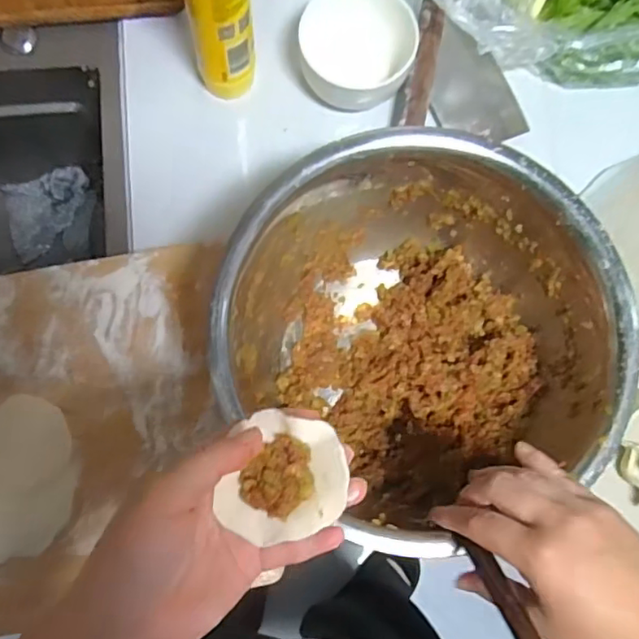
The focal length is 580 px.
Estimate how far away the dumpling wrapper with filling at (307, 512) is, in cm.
28.7
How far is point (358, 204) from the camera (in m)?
0.39
